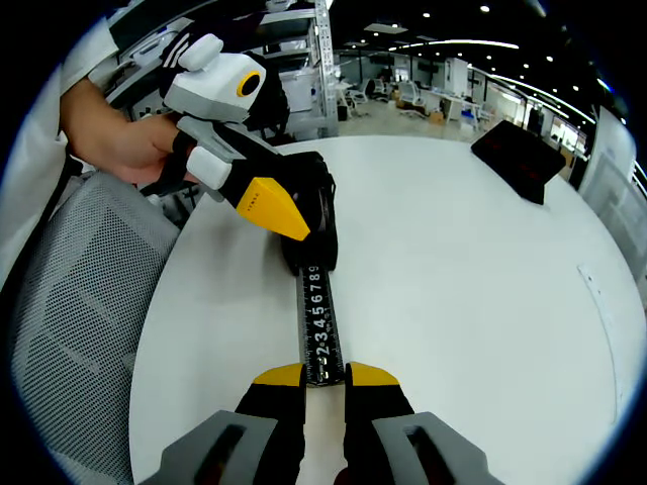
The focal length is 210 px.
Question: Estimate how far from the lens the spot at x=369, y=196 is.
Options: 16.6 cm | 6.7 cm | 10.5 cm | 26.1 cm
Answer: 26.1 cm

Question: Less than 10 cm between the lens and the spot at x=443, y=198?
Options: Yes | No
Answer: No

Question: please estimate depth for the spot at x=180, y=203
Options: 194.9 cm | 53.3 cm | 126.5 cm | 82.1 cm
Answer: 126.5 cm

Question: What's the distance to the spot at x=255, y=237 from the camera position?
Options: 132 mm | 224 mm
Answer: 224 mm

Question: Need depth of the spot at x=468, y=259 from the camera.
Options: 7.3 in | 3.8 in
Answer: 7.3 in

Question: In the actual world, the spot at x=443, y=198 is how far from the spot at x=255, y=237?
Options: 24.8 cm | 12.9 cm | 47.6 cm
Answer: 24.8 cm

